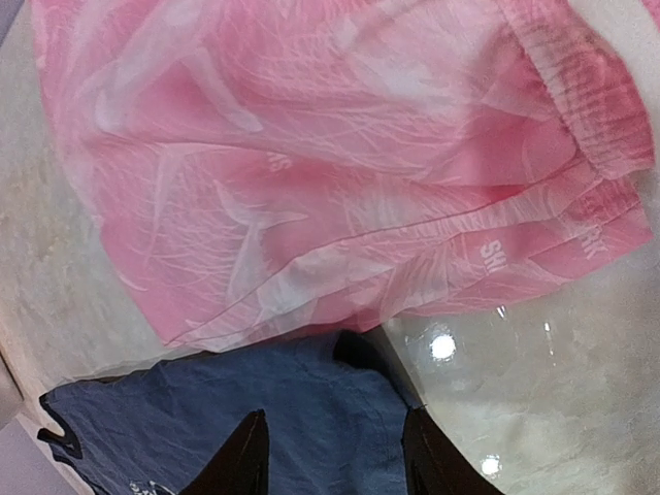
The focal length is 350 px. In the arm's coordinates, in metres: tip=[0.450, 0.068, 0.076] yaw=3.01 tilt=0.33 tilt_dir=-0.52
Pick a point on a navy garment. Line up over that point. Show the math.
Navy garment: at (142, 432)
Going straight down, the gripper lands at: (377, 323)
Error right in the picture ≈ -0.200 m
Error up in the picture ≈ -0.154 m
Picture right, in the arm's axes = (cos(yaw), sin(yaw)) = (cos(3.01), sin(3.01)) = (-0.991, 0.131)
Picture up, in the arm's axes = (-sin(yaw), cos(yaw)) = (-0.131, -0.991)
Move = error right * picture right + error up * picture up = -0.200 * (-0.991, 0.131) + (-0.154) * (-0.131, -0.991) = (0.218, 0.126) m
Goal = tip + move = (0.450, 0.068) + (0.218, 0.126) = (0.668, 0.194) m
Length of the move = sqrt(0.218^2 + 0.126^2) = 0.252 m
Already lined up (within 0.02 m)? 0.252 >= 0.02, so no
